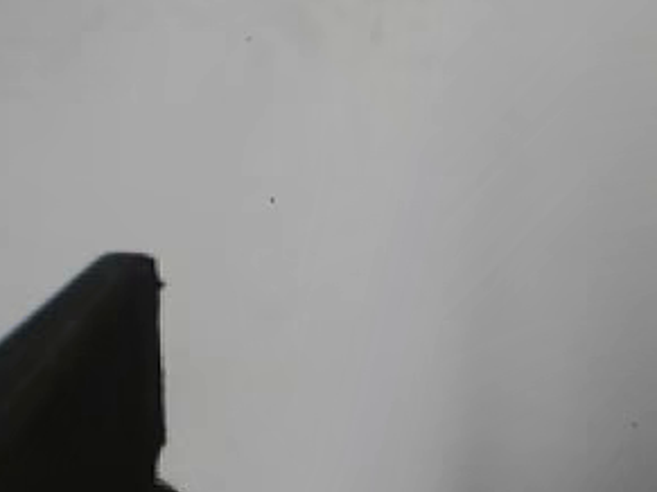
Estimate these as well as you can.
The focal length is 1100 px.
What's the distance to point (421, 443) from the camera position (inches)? approx. 13.9 in
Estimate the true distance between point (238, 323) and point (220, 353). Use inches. approx. 0.4 in
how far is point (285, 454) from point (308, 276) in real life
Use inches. approx. 2.3 in
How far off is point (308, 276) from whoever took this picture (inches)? approx. 15.1 in
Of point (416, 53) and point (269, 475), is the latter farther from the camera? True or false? false
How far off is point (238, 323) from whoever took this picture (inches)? approx. 15.0 in
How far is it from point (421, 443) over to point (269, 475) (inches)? approx. 1.9 in
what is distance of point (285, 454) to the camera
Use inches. approx. 14.1 in
